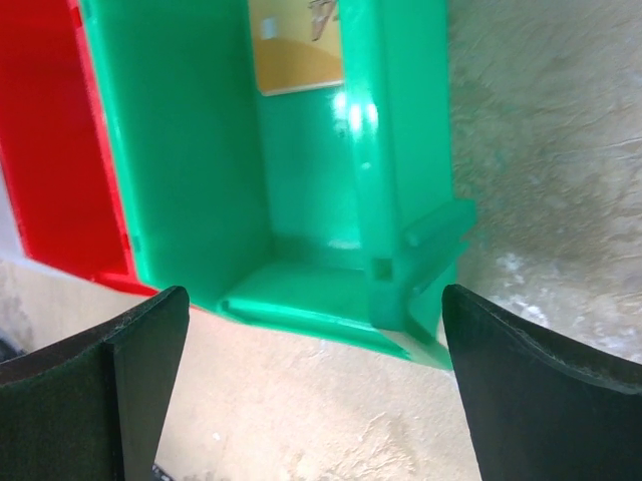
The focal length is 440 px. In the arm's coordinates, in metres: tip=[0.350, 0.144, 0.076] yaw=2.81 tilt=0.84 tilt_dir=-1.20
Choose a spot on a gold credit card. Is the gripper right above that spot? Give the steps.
Gold credit card: pixel (294, 24)
Spot straight below the gripper: (398, 247)
Error right in the picture ≈ -0.055 m
Error up in the picture ≈ 0.098 m
Picture right, in the arm's axes = (cos(yaw), sin(yaw)) = (cos(2.81), sin(2.81)) = (-0.946, 0.326)
Picture up, in the arm's axes = (-sin(yaw), cos(yaw)) = (-0.326, -0.946)
Move = error right × picture right + error up × picture up = -0.055 × (-0.946, 0.326) + 0.098 × (-0.326, -0.946) = (0.020, -0.111) m
New position = tip + move = (0.350, 0.144) + (0.020, -0.111) = (0.370, 0.033) m
Distance to move = √(0.020² + (-0.111)²) = 0.113 m
Lined up (within 0.02 m)? 0.113 ≥ 0.02, so no
